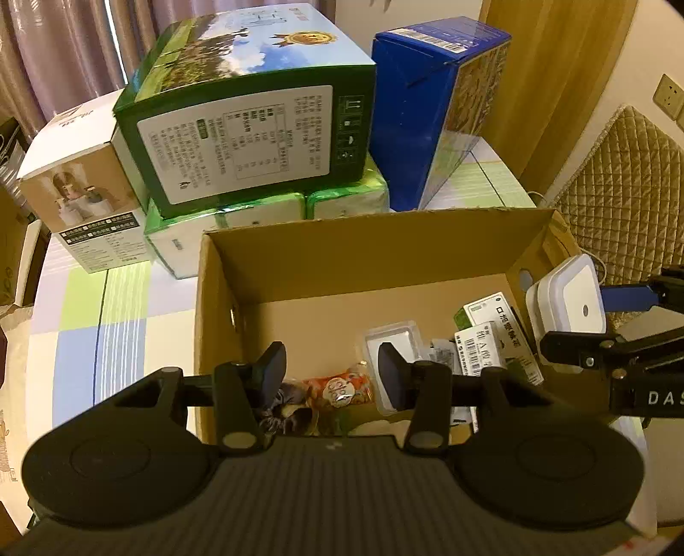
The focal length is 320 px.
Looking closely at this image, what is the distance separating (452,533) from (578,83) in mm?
880

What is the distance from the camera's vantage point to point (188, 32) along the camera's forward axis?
9.99 inches

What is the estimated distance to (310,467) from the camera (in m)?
0.05

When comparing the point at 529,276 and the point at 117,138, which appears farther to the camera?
the point at 529,276

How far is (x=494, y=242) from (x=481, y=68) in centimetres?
20.5

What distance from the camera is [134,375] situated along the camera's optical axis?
0.924ft

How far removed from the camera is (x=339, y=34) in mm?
236

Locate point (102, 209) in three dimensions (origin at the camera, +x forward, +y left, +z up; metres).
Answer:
(0.261, 0.242, 0.066)

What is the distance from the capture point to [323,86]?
8.10 inches

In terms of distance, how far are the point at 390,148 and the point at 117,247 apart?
343 mm

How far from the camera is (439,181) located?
0.41 metres

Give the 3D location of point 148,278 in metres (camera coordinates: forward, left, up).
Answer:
(0.342, 0.229, -0.006)

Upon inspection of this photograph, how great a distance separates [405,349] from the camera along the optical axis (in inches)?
12.35

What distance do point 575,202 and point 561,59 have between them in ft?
1.34

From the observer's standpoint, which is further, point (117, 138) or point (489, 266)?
point (489, 266)

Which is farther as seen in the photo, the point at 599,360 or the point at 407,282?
the point at 407,282

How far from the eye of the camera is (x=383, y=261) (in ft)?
0.97
